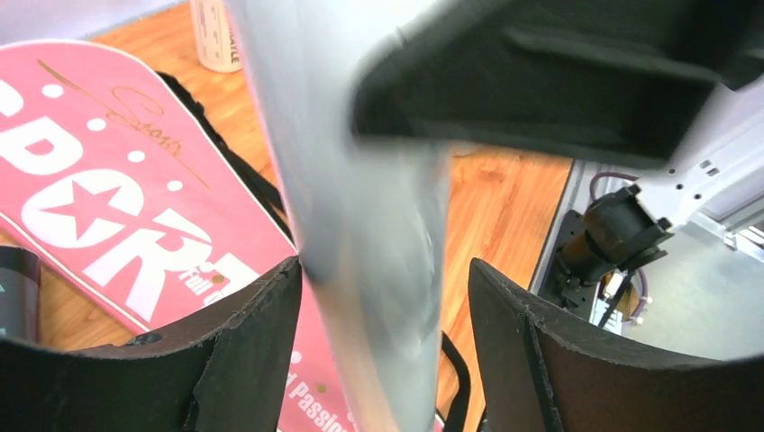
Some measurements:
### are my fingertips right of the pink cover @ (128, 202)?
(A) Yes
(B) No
A

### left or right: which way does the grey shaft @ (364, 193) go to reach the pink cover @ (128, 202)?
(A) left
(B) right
A

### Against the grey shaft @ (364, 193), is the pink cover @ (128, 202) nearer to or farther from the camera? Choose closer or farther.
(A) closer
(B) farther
B

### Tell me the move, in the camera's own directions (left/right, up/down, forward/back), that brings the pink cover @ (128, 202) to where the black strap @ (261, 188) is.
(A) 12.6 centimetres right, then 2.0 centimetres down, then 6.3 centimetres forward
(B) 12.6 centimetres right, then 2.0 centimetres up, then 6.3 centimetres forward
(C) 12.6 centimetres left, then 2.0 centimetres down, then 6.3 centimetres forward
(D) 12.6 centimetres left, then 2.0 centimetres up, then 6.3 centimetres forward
B

